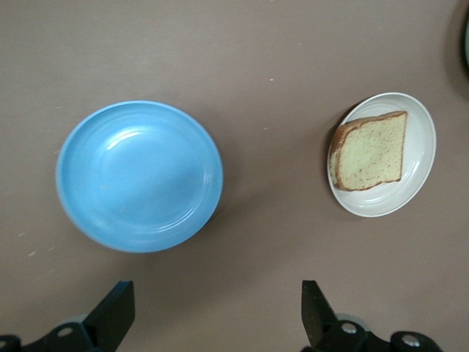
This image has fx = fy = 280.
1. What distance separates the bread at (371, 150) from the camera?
I'd estimate 0.424 m.
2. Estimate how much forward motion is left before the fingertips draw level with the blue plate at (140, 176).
0.213 m.
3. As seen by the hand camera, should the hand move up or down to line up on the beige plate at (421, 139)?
The answer is up.
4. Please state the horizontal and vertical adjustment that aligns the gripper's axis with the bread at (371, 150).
Adjust 0.211 m to the right and 0.082 m up.
